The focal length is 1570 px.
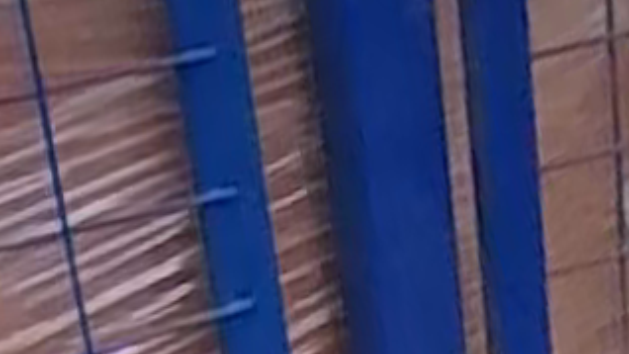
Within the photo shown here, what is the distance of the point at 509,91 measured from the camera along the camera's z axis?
84.1 centimetres

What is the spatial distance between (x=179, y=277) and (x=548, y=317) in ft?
0.664

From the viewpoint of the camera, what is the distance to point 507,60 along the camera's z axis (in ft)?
2.736

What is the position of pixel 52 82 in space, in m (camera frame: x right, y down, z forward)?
(-0.126, -0.046, 0.762)

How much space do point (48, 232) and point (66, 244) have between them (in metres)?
0.013

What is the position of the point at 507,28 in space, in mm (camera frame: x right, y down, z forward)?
(101, -78, 821)

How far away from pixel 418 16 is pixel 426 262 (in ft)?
0.479

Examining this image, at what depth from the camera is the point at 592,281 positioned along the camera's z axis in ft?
2.898

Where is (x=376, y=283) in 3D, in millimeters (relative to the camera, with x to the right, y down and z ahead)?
(35, 60, 885)

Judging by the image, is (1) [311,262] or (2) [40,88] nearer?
(2) [40,88]

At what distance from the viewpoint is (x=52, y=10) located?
29.84 inches

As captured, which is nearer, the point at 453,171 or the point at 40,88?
the point at 40,88

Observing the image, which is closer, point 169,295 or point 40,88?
point 40,88

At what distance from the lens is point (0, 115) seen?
2.480 ft

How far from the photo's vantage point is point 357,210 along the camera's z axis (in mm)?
870

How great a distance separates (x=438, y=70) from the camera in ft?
2.761

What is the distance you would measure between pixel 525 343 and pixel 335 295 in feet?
0.361

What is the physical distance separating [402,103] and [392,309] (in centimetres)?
11.8

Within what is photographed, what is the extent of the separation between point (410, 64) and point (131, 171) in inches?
6.19

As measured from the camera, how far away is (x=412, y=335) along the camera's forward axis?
879 millimetres

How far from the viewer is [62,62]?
0.784m
